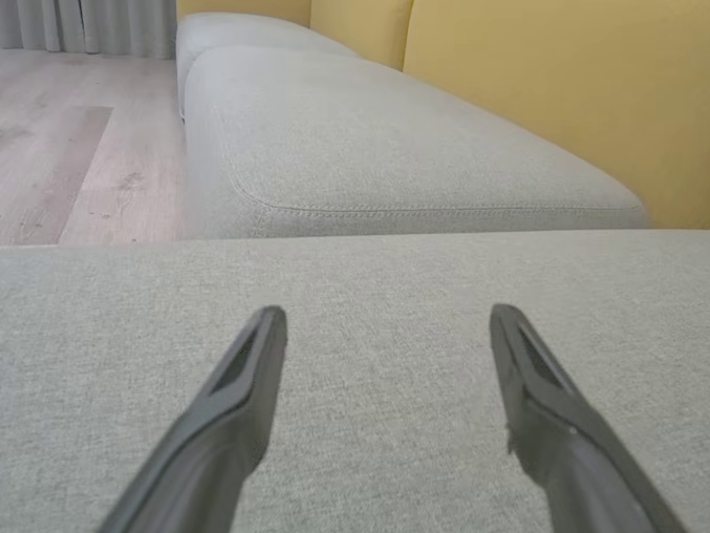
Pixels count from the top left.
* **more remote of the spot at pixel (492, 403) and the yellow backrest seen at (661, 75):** the yellow backrest seen at (661, 75)
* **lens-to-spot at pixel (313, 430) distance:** 183 mm
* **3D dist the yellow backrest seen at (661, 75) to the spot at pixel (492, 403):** 699 mm
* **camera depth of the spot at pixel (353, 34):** 1899 mm
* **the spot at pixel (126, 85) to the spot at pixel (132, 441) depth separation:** 2282 mm
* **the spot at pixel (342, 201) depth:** 521 mm
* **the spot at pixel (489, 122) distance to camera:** 854 mm
